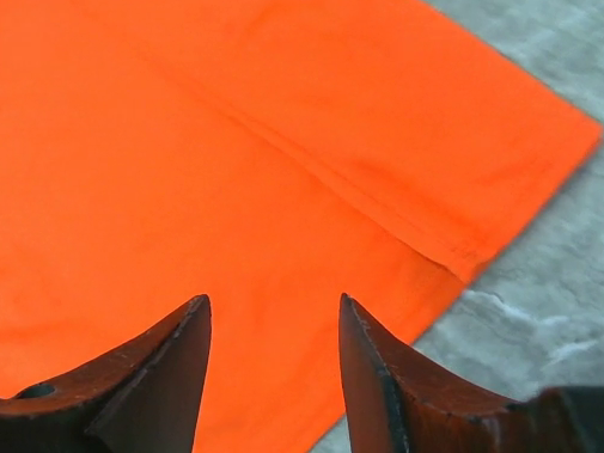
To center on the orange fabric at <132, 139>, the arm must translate left.
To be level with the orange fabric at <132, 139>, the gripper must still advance 0.15 meters.
